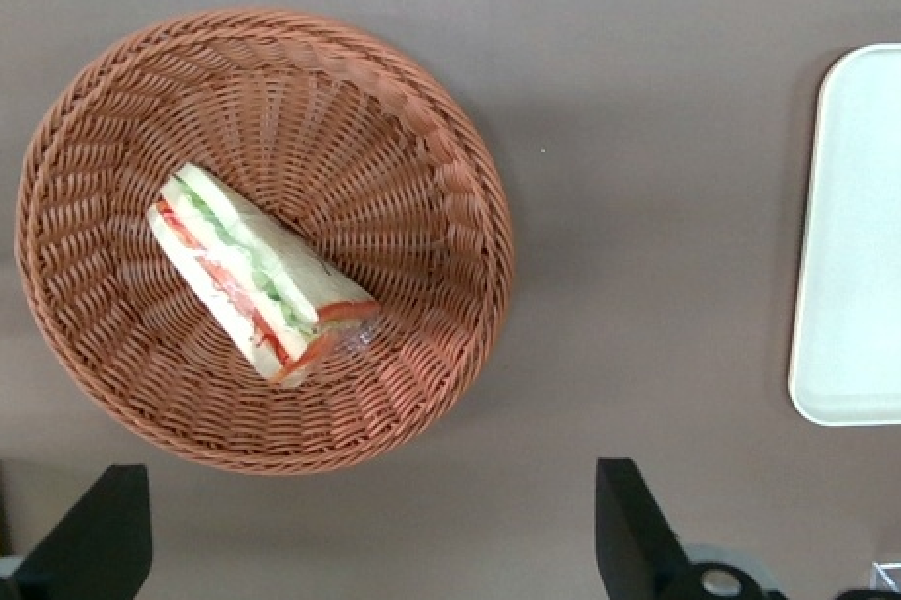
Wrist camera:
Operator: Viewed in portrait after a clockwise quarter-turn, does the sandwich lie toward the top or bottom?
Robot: top
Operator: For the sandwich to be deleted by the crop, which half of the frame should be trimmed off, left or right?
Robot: left
